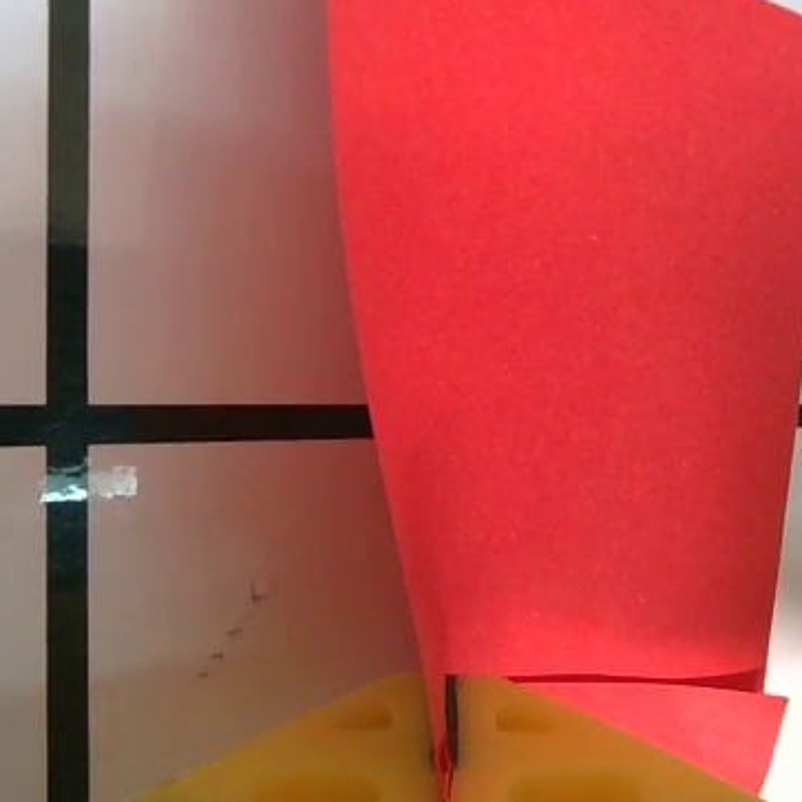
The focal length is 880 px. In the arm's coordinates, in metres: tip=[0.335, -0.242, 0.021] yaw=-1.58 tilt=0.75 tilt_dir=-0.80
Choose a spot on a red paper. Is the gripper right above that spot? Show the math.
Red paper: at (582, 129)
Where the gripper would land: (386, 690)
Error right in the image ≈ 0.027 m
Error up in the image ≈ 0.072 m
Image right, in the arm's axes = (cos(yaw), sin(yaw)) = (cos(-1.58), sin(-1.58)) = (-0.009, -1.000)
Image up, in the arm's axes = (-sin(yaw), cos(yaw)) = (1.000, -0.009)
Move = error right × image right + error up × image up = 0.027 × (-0.009, -1.000) + 0.072 × (1.000, -0.009) = (0.072, -0.028) m
New position = tip + move = (0.335, -0.242) + (0.072, -0.028) = (0.407, -0.270) m
Distance to move = √(0.072² + (-0.028)²) = 0.077 m
Lined up (within 0.02 m)? 0.077 ≥ 0.02, so no
